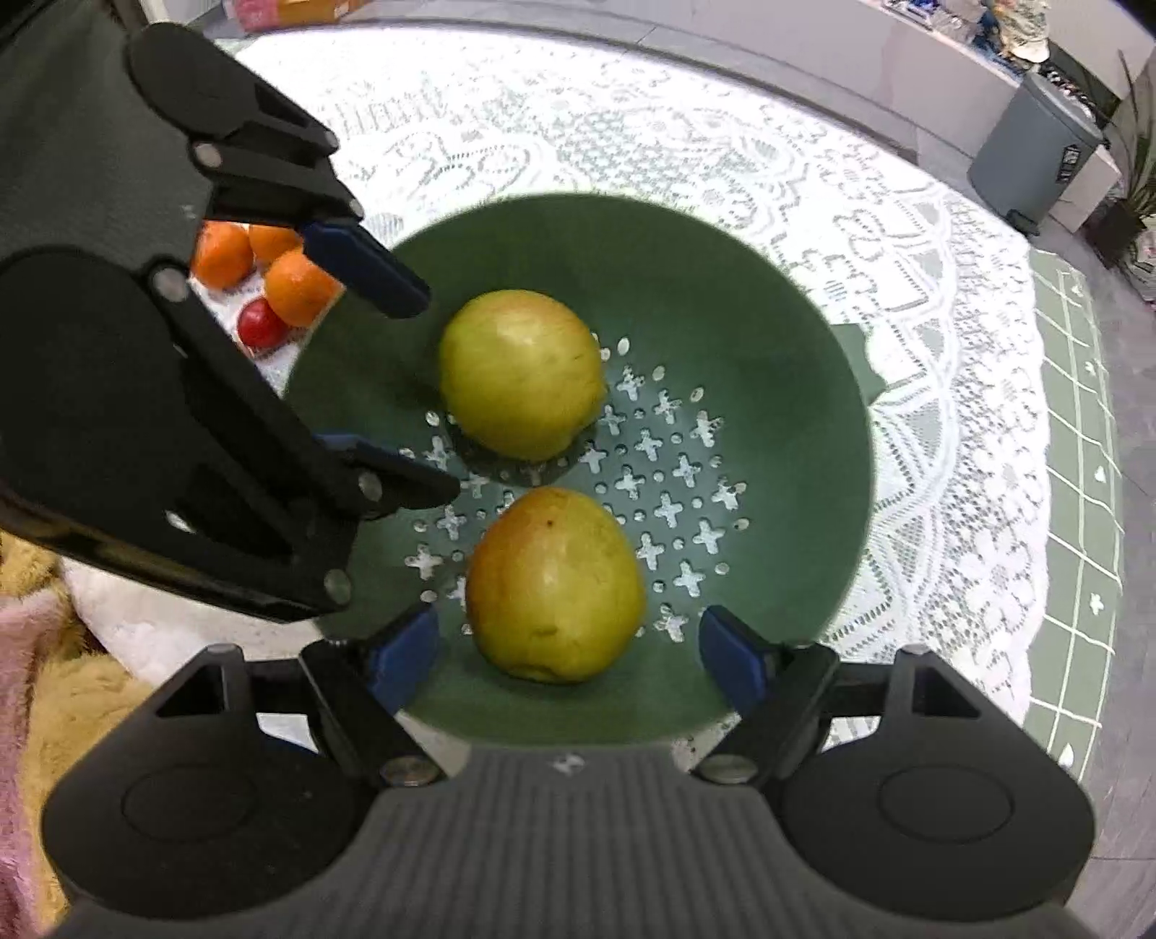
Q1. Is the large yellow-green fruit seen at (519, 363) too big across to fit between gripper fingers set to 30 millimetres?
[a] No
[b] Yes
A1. [b] Yes

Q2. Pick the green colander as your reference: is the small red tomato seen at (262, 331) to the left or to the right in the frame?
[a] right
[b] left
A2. [b] left

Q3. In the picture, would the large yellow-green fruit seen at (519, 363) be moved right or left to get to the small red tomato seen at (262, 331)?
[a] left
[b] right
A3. [a] left

